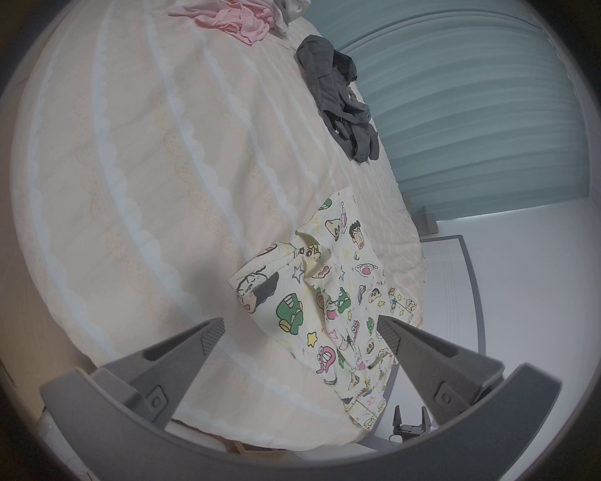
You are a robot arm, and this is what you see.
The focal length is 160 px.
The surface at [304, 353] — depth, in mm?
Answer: 182 mm
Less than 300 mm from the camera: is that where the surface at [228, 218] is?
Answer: Yep
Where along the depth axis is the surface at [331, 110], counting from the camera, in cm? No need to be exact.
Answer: 31 cm
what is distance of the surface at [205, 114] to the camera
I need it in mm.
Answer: 133 mm
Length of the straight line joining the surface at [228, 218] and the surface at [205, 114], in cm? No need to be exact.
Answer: 12 cm
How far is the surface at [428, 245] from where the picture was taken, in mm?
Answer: 1126 mm
